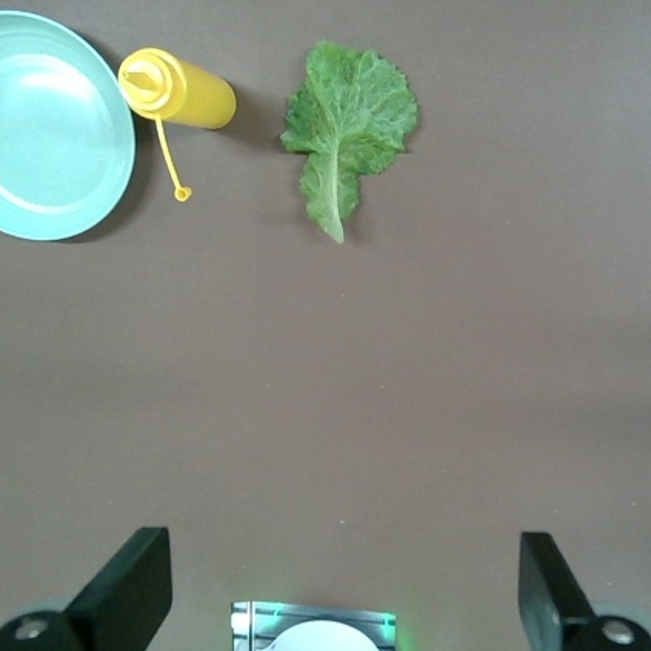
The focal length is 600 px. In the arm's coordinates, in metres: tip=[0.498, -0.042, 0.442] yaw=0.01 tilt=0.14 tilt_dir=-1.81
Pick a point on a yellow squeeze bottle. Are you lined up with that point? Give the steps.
Yellow squeeze bottle: at (162, 86)
Where the gripper would land: (390, 275)
Error right in the picture ~ -0.151 m
Error up in the picture ~ 0.161 m
Picture right, in the arm's axes = (cos(yaw), sin(yaw)) = (cos(0.01), sin(0.01)) = (1.000, 0.010)
Picture up, in the arm's axes = (-sin(yaw), cos(yaw)) = (-0.010, 1.000)
Move = error right * picture right + error up * picture up = -0.151 * (1.000, 0.010) + 0.161 * (-0.010, 1.000) = (-0.153, 0.159) m
Target = tip + move = (0.498, -0.042) + (-0.153, 0.159) = (0.345, 0.117) m
Length of the move = sqrt((-0.153)**2 + 0.159**2) = 0.221 m
Lined up (within 0.02 m)? 0.221 >= 0.02, so no
